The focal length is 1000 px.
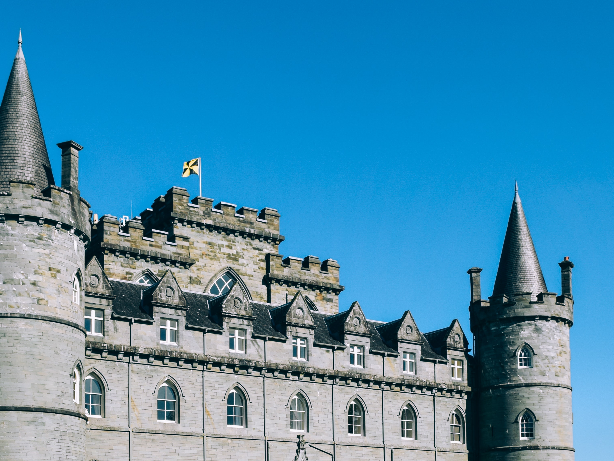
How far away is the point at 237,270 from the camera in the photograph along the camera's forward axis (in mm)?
49284

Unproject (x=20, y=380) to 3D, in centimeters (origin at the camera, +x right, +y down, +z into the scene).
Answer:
(-994, 518, 3430)

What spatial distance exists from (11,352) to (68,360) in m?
2.17

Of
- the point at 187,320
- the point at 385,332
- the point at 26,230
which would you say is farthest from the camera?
the point at 385,332

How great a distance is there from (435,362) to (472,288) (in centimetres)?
492

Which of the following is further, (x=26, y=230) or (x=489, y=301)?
(x=489, y=301)

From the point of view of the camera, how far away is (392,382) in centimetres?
4728

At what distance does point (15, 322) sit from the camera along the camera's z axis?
34.7 m

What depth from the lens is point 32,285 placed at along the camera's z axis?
1386 inches

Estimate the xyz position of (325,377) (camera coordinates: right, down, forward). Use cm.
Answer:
(83, 666, 4508)

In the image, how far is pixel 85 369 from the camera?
37.8 m

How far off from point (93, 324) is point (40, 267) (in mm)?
4200

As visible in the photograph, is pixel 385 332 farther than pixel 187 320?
Yes

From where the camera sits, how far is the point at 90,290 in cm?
3893

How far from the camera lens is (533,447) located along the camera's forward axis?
4829 cm

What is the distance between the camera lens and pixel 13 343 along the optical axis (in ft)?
113

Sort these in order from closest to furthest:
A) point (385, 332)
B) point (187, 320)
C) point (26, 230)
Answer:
point (26, 230) → point (187, 320) → point (385, 332)

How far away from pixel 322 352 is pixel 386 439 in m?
5.25

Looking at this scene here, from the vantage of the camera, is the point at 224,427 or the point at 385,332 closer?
the point at 224,427

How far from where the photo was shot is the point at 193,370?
135ft

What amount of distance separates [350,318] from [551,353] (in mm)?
10558

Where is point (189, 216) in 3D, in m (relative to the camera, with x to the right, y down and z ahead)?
(-5.64, -0.65, 47.99)

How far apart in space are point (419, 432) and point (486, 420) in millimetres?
4130
